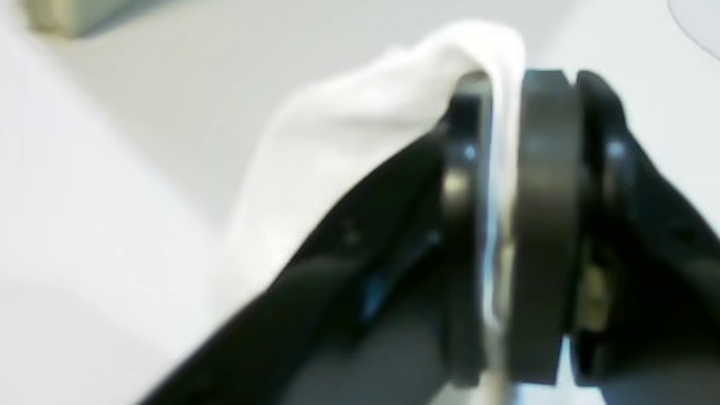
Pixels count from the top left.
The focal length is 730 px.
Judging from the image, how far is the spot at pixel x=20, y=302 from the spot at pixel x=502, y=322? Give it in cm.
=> 18 cm
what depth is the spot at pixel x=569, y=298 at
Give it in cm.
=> Looks like 10 cm.
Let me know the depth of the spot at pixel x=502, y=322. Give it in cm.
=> The depth is 10 cm.
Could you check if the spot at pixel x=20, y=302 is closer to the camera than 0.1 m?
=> No
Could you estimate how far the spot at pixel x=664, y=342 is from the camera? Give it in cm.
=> I'd estimate 8 cm.
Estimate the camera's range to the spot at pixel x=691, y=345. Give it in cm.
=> The camera is 7 cm from the spot at pixel x=691, y=345.
